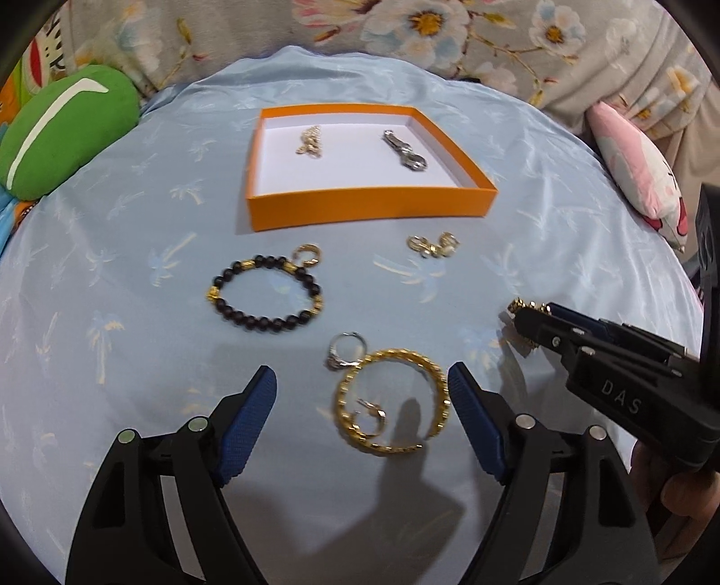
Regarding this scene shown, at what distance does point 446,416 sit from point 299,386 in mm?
79

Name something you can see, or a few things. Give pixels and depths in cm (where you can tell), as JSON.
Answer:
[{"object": "silver ring", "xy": [344, 351]}, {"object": "orange box", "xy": [369, 205], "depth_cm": 19.9}, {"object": "small hoop", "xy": [371, 412]}, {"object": "black bead bracelet", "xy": [266, 293]}, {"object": "small gold ring", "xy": [308, 254]}, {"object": "pink cushion", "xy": [638, 166]}]

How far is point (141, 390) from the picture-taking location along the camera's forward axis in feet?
0.387

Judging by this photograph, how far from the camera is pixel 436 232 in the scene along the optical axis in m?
0.214

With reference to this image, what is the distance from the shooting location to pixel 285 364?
0.142m

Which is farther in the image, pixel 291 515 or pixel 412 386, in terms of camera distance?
pixel 412 386

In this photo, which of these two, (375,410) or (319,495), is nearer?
(319,495)

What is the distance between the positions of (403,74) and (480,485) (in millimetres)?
576

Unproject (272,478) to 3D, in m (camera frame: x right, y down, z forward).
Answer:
(-0.042, 0.090, 0.107)

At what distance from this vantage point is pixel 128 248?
17.3 cm

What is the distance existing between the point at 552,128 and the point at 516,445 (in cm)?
73.9

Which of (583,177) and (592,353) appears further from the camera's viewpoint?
(583,177)

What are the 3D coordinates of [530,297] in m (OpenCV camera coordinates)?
(0.133, 0.004, 0.188)

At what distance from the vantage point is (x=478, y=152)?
32.1 centimetres

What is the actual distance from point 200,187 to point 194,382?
0.190m

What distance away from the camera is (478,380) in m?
0.147

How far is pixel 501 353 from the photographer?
15.9cm

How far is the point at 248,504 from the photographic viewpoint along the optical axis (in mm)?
97
